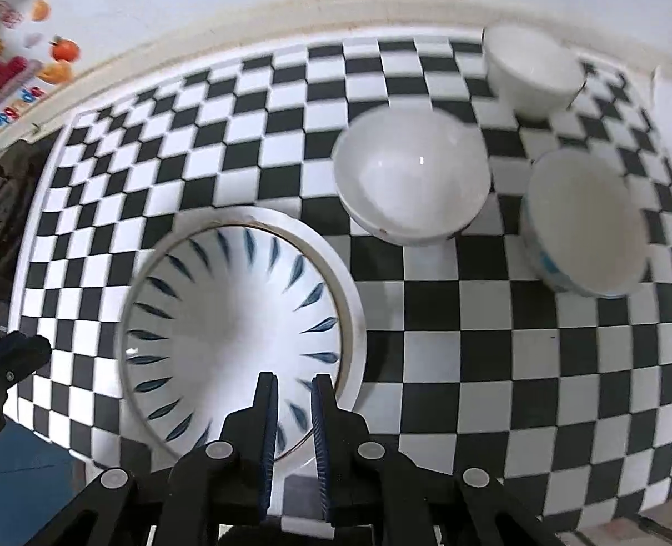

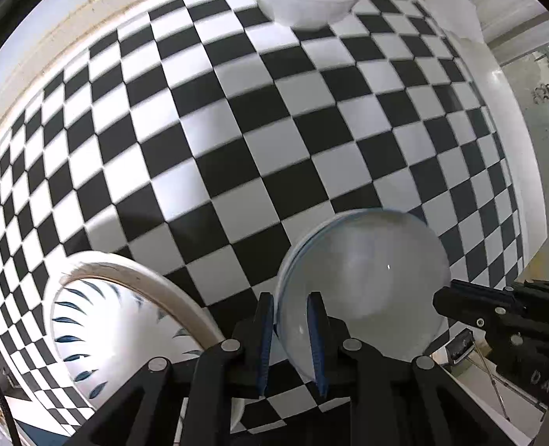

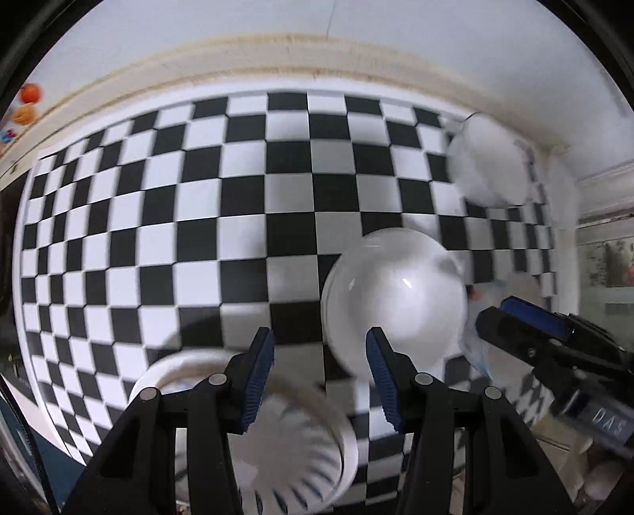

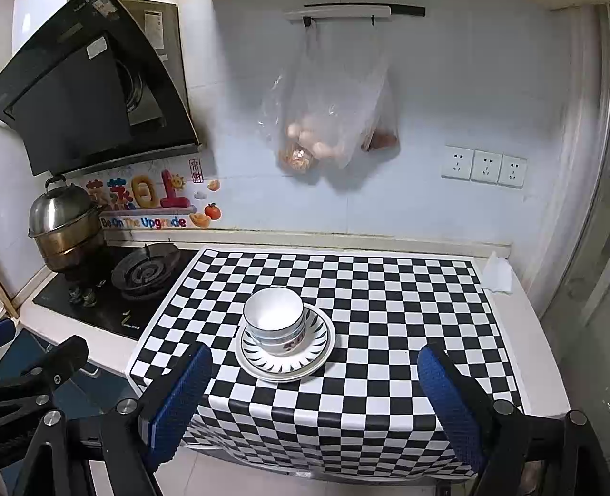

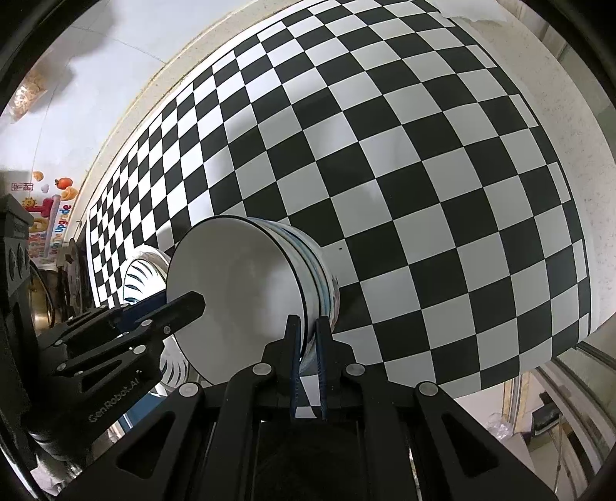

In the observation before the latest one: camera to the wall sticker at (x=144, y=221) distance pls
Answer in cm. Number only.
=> 100.9
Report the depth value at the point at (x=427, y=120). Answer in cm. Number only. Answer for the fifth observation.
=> 15.8
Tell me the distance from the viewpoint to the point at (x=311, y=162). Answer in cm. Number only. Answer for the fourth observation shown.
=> 72.7
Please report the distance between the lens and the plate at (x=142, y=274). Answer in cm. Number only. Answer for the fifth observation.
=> 26.8
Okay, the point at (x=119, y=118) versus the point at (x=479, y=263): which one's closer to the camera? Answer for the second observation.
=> point at (x=119, y=118)
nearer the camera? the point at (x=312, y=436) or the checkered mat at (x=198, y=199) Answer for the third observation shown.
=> point at (x=312, y=436)
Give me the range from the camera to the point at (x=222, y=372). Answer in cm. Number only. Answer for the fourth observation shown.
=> 53.8
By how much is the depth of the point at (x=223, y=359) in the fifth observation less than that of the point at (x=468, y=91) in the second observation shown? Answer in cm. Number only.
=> 4.3
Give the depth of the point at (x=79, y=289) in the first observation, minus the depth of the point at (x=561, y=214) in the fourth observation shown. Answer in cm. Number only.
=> -22.4
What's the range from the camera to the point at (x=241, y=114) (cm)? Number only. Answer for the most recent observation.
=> 23.1
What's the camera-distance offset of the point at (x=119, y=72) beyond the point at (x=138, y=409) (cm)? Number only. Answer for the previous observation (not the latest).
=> 40.5
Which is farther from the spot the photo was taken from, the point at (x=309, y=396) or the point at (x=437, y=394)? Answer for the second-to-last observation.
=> point at (x=309, y=396)
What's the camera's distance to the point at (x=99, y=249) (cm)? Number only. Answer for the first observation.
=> 31.6
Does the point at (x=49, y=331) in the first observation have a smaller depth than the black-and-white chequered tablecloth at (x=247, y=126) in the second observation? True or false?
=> False
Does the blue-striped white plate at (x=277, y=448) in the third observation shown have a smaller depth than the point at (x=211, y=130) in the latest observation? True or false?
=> True
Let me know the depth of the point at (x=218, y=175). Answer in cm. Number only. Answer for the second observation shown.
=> 18.1
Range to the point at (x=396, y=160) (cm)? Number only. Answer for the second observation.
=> 19.0
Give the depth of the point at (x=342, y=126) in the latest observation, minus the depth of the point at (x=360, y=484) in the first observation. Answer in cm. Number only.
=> 12.2
